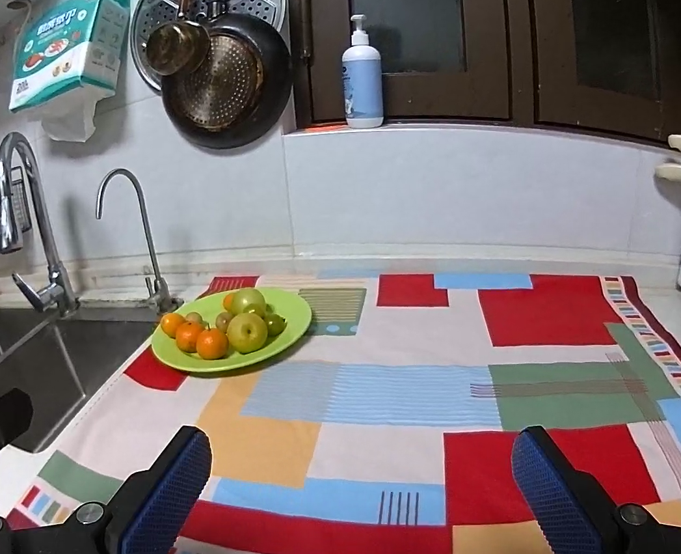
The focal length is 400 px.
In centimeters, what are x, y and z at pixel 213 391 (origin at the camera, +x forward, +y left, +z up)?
(41.2, 14.1, -12.3)

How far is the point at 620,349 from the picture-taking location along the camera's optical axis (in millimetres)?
411

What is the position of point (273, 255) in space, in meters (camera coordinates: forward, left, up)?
(0.685, 0.115, 0.038)

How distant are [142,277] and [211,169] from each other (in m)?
0.265

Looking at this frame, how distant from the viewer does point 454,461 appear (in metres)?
0.298

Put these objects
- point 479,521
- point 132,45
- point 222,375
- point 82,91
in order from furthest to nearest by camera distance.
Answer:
1. point 132,45
2. point 82,91
3. point 222,375
4. point 479,521

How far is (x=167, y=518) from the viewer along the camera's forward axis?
7.5 centimetres

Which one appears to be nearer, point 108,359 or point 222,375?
point 222,375

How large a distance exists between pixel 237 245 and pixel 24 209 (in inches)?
22.95

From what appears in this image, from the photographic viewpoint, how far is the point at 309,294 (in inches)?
24.58

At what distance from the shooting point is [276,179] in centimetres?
63.8

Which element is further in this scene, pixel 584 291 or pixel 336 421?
pixel 584 291

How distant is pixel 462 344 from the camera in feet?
1.528

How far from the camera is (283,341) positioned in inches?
18.63

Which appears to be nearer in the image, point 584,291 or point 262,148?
point 584,291

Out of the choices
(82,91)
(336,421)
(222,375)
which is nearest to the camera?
(336,421)

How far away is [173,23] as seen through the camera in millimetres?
465

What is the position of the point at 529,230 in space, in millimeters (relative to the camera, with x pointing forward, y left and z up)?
(600, -305, 81)

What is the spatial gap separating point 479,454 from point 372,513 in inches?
4.20

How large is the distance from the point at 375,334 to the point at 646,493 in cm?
36.3

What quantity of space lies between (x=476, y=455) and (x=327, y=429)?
0.137 m

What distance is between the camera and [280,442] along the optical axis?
336mm

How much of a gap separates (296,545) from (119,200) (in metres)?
0.702
